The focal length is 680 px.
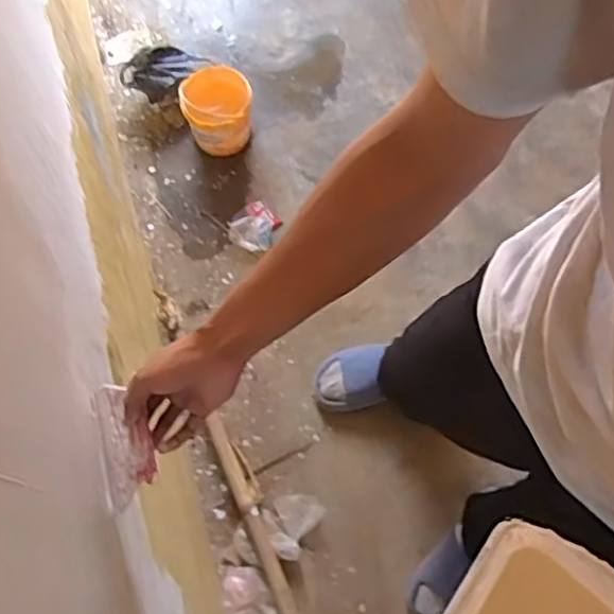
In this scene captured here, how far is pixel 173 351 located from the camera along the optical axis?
59.6 centimetres

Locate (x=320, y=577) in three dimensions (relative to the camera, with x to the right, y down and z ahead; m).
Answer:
(0.019, 0.489, 1.322)

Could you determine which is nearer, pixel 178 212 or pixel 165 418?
pixel 165 418

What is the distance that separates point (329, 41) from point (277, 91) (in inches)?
7.99

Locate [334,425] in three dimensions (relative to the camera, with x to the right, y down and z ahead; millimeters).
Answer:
(49, 229, 1393)

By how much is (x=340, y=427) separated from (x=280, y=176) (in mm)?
569

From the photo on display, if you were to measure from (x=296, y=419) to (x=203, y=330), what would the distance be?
84.5 centimetres

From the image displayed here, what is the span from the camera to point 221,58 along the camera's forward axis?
159.8 centimetres

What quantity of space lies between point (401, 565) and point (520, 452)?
0.34 m

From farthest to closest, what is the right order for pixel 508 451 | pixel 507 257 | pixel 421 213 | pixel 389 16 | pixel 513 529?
pixel 389 16 > pixel 508 451 > pixel 507 257 > pixel 421 213 > pixel 513 529

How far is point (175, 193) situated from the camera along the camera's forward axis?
4.927 ft

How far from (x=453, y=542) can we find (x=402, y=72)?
1058 mm

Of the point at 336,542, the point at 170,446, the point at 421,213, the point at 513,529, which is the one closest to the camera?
the point at 513,529

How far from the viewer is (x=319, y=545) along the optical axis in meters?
1.34

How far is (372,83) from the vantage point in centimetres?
162.1

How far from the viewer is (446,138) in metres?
0.42

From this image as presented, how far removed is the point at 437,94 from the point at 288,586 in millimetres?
1083

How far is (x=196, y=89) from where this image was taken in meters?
1.43

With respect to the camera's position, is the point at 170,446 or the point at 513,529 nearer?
the point at 513,529

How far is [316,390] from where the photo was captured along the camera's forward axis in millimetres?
1389

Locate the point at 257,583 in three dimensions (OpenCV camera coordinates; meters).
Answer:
(-0.096, 0.493, 1.292)

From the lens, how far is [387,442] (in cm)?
139.7

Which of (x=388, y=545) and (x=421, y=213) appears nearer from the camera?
(x=421, y=213)
